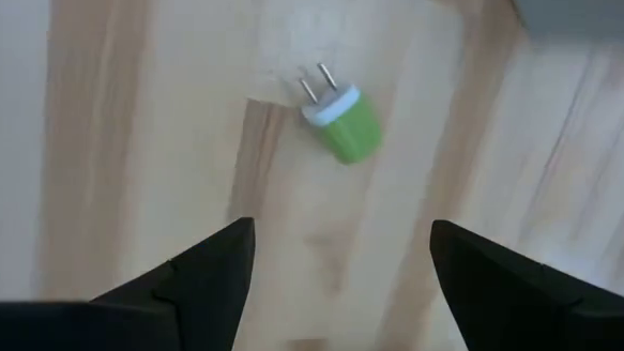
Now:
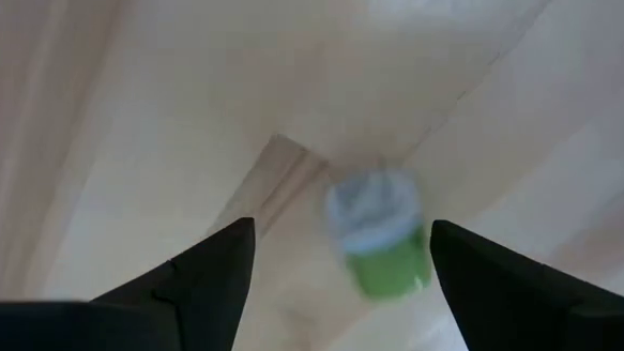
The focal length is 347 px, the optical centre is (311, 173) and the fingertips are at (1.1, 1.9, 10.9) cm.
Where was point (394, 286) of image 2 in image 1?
[373, 135]
